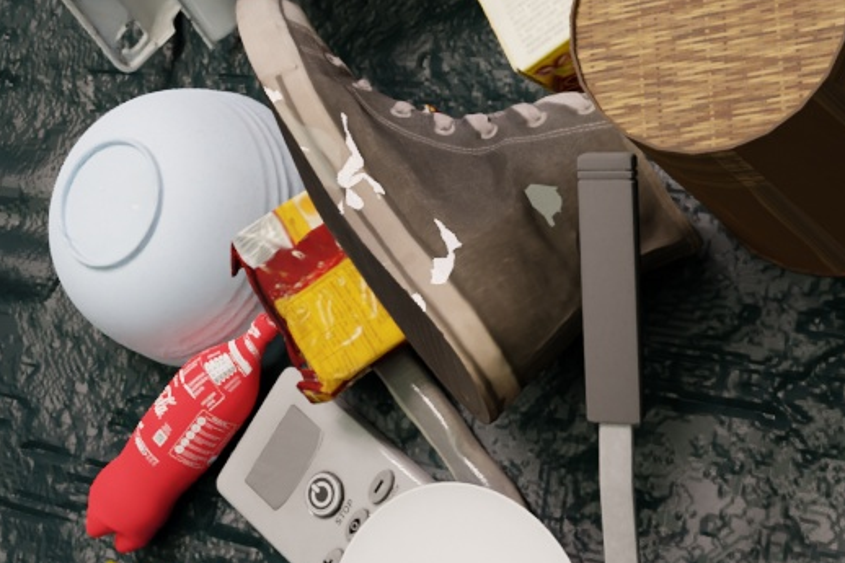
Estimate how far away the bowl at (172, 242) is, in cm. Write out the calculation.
Opposite edges: (176, 89), (176, 366)
Real span ≈ 14.3 cm
Apparent span = 366 − 89 = 277 px
Focal length ≈ 1500 px
Distance = focal length × real span ÷ apparent span = 1500 × 14.3 ÷ 277 = 77.4 cm
